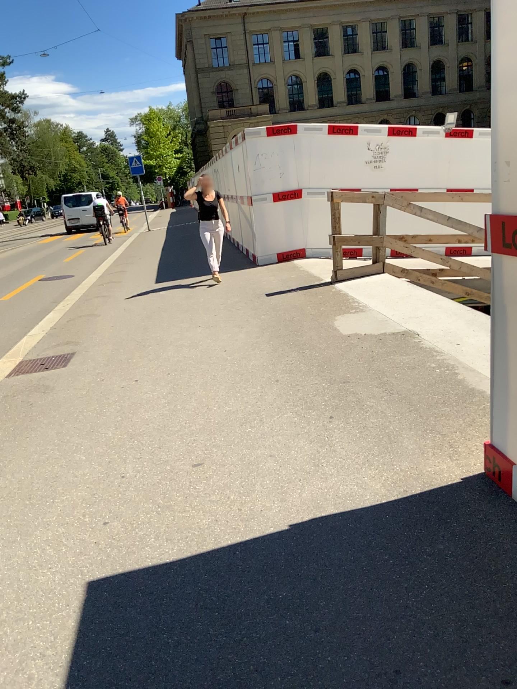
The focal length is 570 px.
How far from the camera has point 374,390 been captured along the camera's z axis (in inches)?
140

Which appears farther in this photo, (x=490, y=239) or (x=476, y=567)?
(x=490, y=239)

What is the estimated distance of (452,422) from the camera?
3.02 m

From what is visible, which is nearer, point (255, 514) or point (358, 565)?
point (358, 565)

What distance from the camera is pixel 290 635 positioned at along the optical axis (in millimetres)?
1770

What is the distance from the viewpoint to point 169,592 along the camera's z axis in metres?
2.04

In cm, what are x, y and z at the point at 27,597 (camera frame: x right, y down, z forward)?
(-86, 94, 212)

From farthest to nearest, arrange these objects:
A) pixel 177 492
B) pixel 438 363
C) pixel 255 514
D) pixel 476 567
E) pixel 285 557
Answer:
pixel 438 363 → pixel 177 492 → pixel 255 514 → pixel 285 557 → pixel 476 567

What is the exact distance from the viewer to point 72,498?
2768mm

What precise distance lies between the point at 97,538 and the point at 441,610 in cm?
140

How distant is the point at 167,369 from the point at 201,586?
8.36 feet

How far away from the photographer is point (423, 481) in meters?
2.52

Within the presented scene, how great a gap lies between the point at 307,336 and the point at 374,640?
3.24 metres

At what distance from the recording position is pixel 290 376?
3.97 m

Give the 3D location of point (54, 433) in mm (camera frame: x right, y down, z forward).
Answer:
(-1272, 562, 3547)

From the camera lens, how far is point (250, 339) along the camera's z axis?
4938 millimetres

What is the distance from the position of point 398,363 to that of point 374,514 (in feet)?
5.82

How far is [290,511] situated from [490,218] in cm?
142

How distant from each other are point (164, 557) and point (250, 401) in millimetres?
1520

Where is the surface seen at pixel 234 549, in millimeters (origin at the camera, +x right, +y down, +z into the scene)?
(-98, 804, 2230)

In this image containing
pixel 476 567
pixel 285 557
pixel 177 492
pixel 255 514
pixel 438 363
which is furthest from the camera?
pixel 438 363

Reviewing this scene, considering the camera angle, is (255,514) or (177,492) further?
(177,492)

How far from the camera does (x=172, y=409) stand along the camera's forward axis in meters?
3.68
